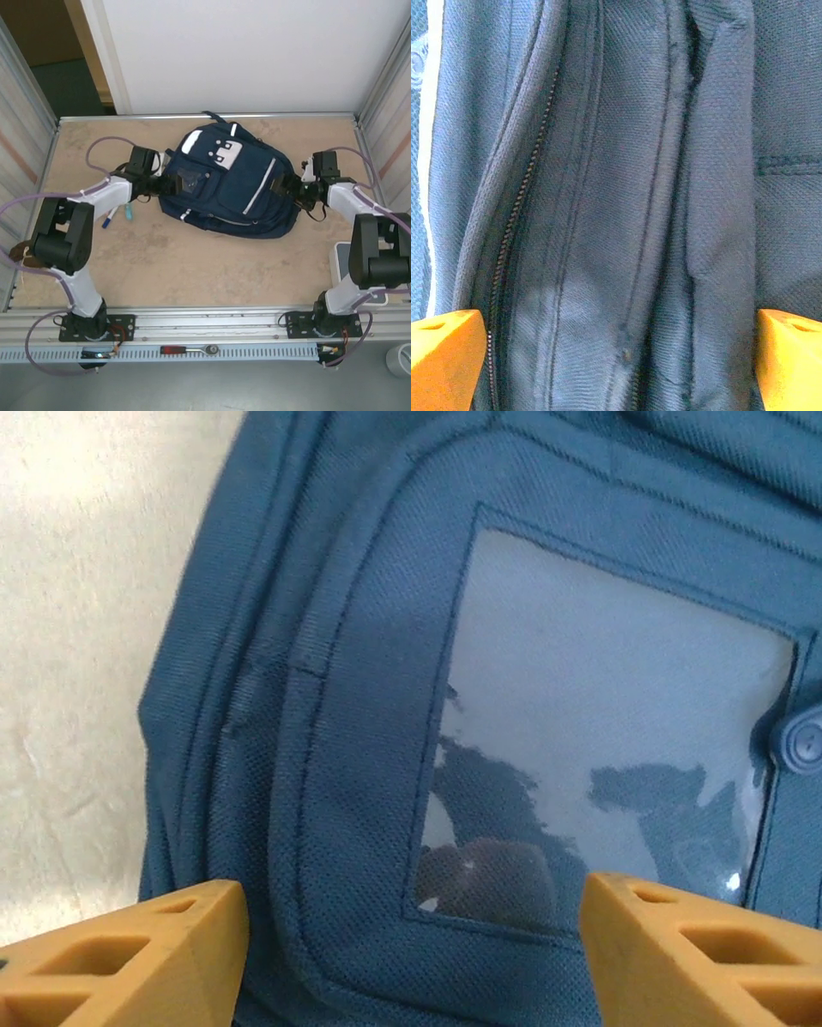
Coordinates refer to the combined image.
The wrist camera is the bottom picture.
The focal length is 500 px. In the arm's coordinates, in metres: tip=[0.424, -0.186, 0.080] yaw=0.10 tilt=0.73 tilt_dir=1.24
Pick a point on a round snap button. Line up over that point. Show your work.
Round snap button: at (806, 742)
Where the gripper would land: (396, 891)
Gap right in the picture ≈ 0.117 m
Gap up in the picture ≈ 0.035 m
Picture right, in the arm's axes = (cos(yaw), sin(yaw)) = (cos(0.10), sin(0.10)) = (0.995, 0.100)
Picture up, in the arm's axes = (-sin(yaw), cos(yaw)) = (-0.100, 0.995)
Move = gap right * picture right + gap up * picture up = 0.117 * (0.995, 0.100) + 0.035 * (-0.100, 0.995) = (0.113, 0.047) m
Goal = tip + move = (0.424, -0.186) + (0.113, 0.047) = (0.537, -0.139) m
Length of the move = sqrt(0.113^2 + 0.047^2) = 0.122 m
Already lined up (within 0.02 m)? 0.122 >= 0.02, so no
